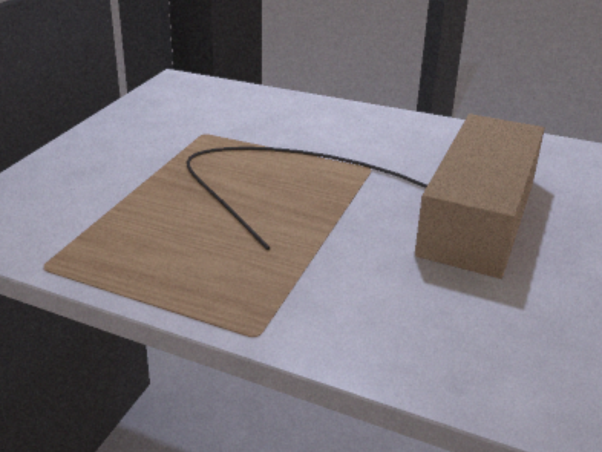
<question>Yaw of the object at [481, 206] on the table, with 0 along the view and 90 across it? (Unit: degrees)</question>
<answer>22°</answer>
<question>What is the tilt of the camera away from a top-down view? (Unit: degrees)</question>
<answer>57°</answer>
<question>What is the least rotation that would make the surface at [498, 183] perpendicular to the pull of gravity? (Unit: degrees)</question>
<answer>0°</answer>
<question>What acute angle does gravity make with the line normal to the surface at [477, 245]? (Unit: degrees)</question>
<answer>90°</answer>
